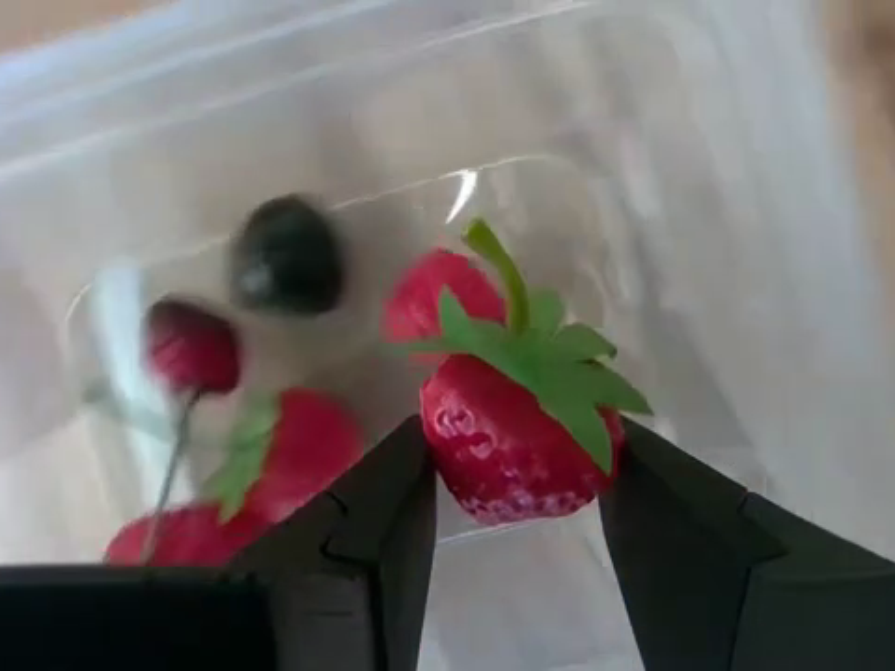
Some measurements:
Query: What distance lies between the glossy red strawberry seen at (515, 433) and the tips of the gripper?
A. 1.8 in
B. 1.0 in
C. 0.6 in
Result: B
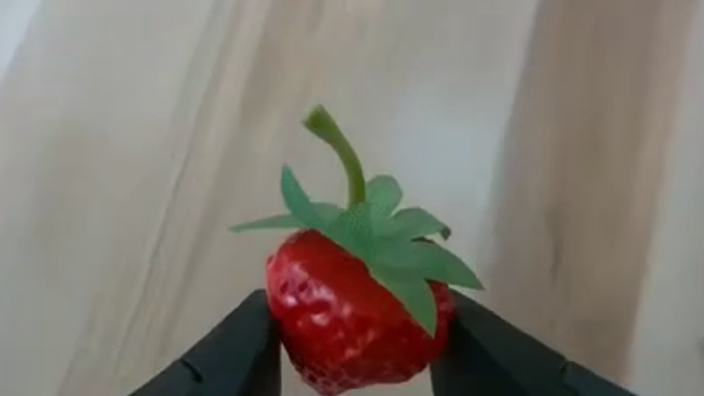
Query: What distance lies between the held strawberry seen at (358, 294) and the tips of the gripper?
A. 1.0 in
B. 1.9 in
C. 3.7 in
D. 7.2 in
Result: A
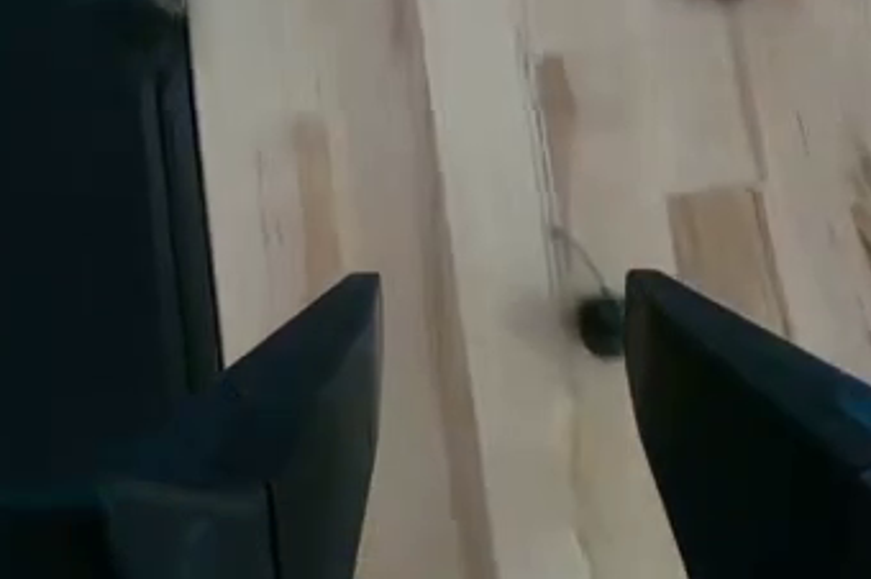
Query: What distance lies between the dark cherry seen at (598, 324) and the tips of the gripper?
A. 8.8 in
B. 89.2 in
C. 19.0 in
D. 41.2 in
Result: A
